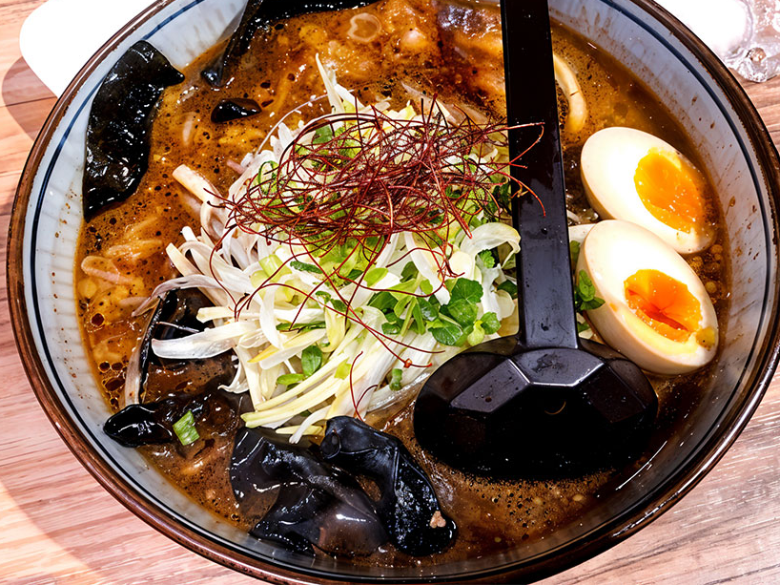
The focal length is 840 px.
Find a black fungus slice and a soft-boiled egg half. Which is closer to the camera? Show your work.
Black fungus slice: at (123, 125), depth ≈ 27.6 cm
Soft-boiled egg half: at (647, 299), depth ≈ 24.7 cm
Depths: 24.7 < 27.6
Answer: soft-boiled egg half
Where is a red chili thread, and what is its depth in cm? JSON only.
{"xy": [372, 193], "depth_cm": 25.5}
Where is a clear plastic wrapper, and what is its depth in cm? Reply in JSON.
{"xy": [729, 21], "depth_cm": 29.5}
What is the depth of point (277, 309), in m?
0.254
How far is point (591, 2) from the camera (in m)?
0.274
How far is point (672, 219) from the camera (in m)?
0.263
